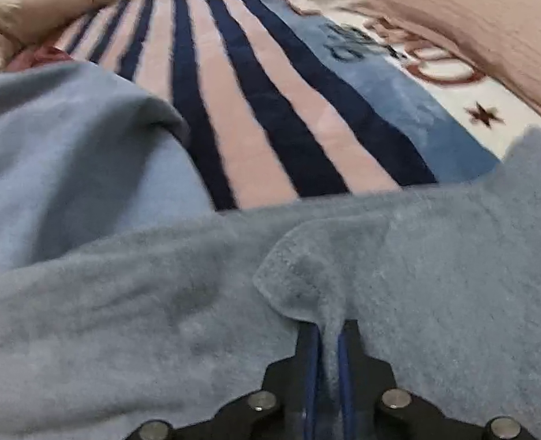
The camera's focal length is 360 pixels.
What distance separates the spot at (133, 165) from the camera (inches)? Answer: 7.4 in
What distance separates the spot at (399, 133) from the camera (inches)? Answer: 9.8 in
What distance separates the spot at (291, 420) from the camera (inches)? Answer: 2.9 in
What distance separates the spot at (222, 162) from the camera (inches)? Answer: 9.1 in
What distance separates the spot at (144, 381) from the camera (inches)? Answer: 4.5 in
